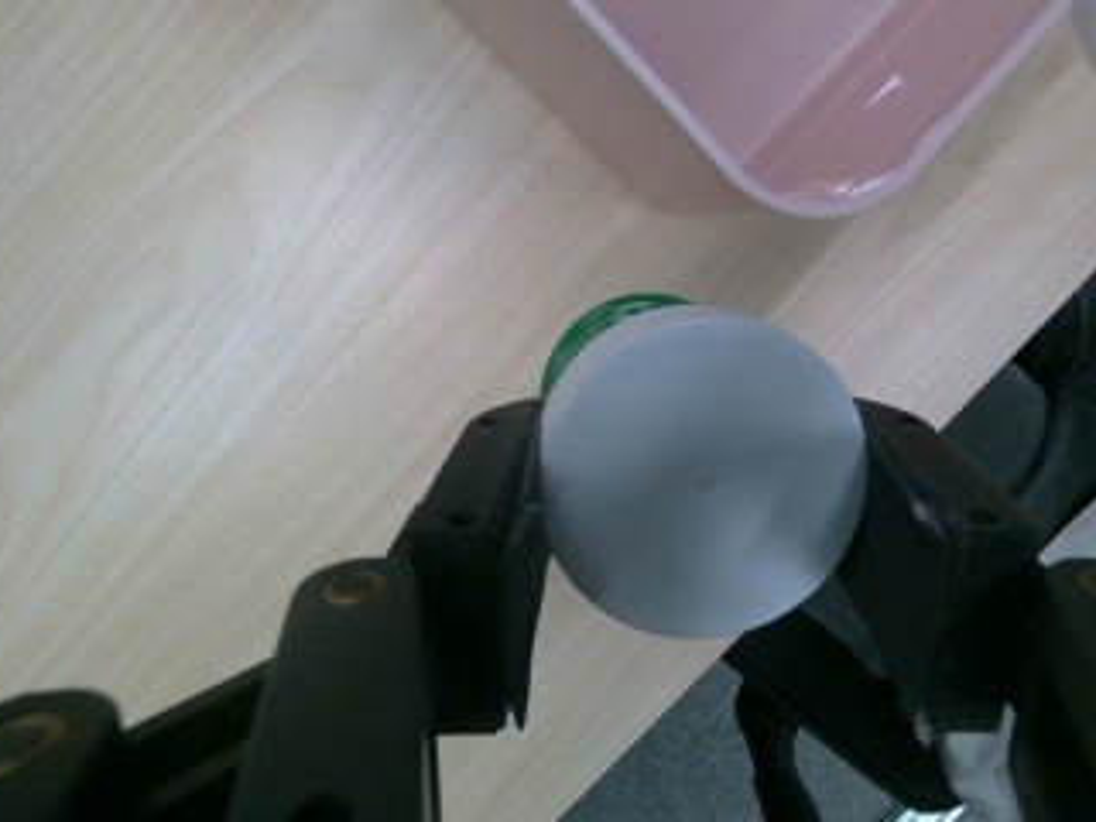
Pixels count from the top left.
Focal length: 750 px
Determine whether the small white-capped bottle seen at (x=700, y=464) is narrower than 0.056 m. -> Yes.
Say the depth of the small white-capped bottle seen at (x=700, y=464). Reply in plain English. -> The small white-capped bottle seen at (x=700, y=464) lies at roughly 8.9 cm from the camera.
